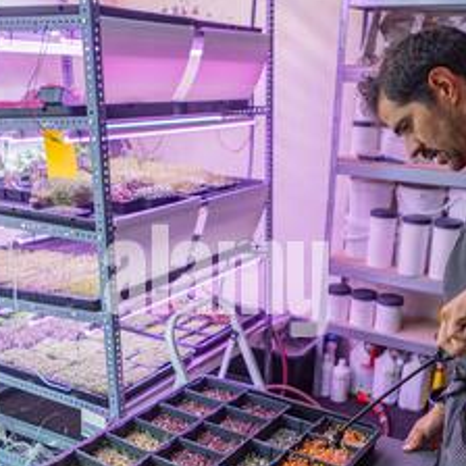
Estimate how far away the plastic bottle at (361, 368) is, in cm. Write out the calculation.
Opposite edges: (361, 341), (361, 393)
True size ≈ 29.5 cm
Apparent size = 393 - 341 = 52 px
Focal length ≈ 640 px
Distance from the camera = focal length × true size / apparent size = 640 × 29.5 / 52 = 363.1 cm
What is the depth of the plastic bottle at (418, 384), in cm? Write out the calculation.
Opposite edges: (418, 355), (409, 412)
True size ≈ 30.4 cm
Apparent size = √((418 - 409)² + (412 - 355)²) = 58 px
Distance from the camera = focal length × true size / apparent size = 640 × 30.4 / 58 = 335.4 cm
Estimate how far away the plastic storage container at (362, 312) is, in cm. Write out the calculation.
Opposite edges: (364, 288), (360, 329)
True size ≈ 22.2 cm
Apparent size = √((364 - 360)² + (329 - 288)²) = 41 px
Distance from the camera = focal length × true size / apparent size = 640 × 22.2 / 41 = 346.5 cm
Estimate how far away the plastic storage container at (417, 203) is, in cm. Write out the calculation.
Opposite edges: (395, 199), (445, 202)
True size ≈ 25.3 cm
Apparent size = √((445 - 395)² + (202 - 199)²) = 50 px
Distance from the camera = focal length × true size / apparent size = 640 × 25.3 / 50 = 323.8 cm
